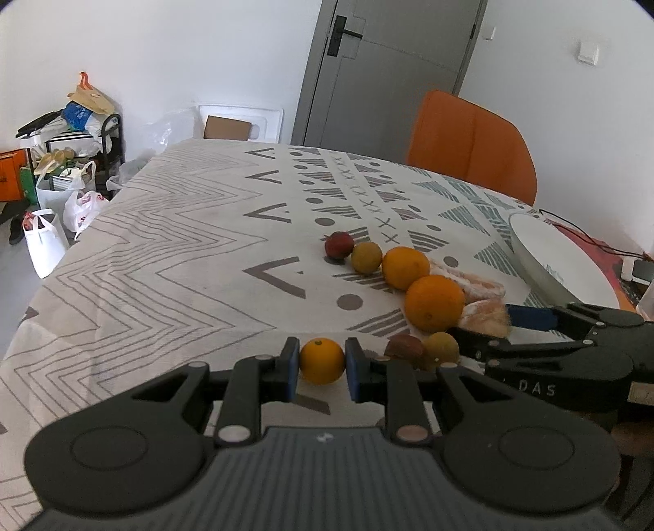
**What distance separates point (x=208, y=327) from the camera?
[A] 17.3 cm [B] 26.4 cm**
A

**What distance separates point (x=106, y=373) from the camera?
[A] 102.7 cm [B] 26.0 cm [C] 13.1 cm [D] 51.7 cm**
C

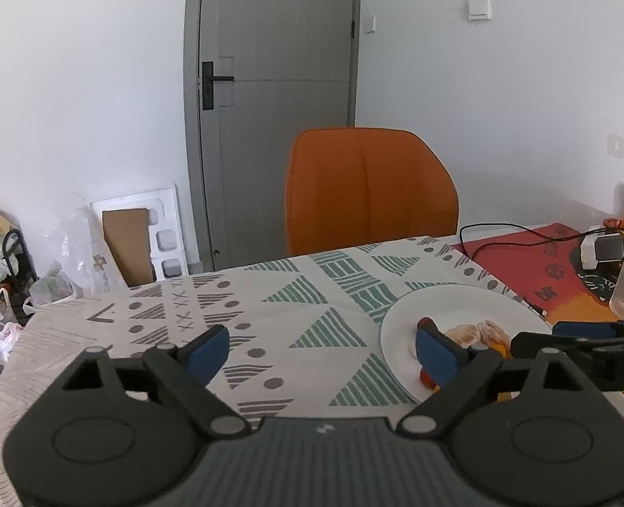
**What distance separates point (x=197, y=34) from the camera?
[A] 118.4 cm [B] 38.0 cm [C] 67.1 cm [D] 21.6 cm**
A

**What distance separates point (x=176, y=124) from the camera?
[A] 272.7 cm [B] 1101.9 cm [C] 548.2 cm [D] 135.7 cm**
D

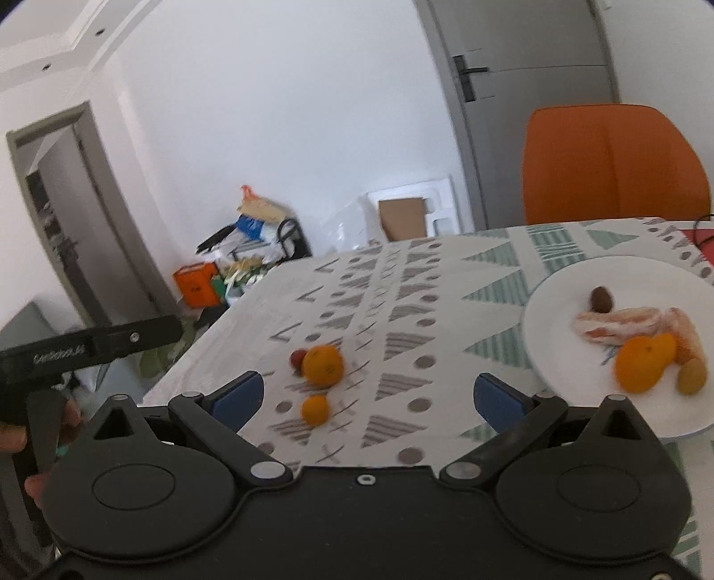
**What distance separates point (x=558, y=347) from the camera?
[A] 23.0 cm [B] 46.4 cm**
A

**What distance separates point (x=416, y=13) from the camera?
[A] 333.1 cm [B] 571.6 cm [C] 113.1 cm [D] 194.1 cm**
C

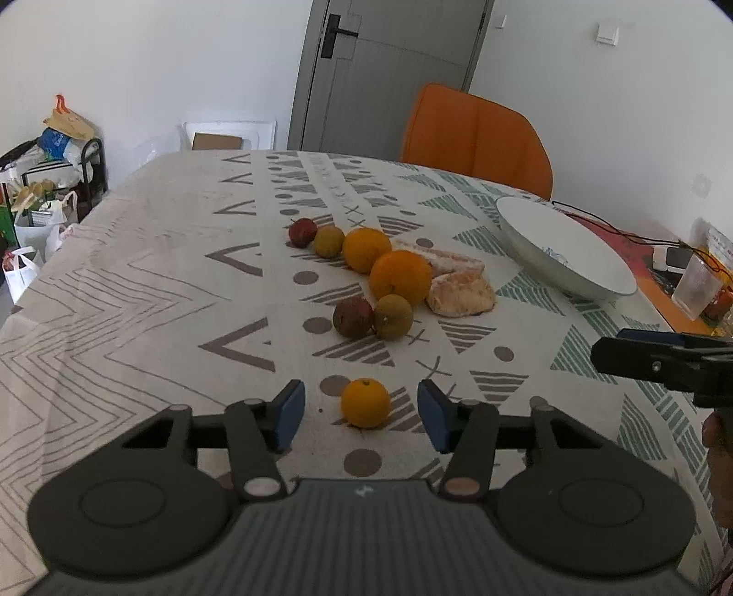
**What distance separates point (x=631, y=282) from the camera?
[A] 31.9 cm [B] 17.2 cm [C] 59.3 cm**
A

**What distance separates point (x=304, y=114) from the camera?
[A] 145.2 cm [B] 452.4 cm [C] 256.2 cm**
A

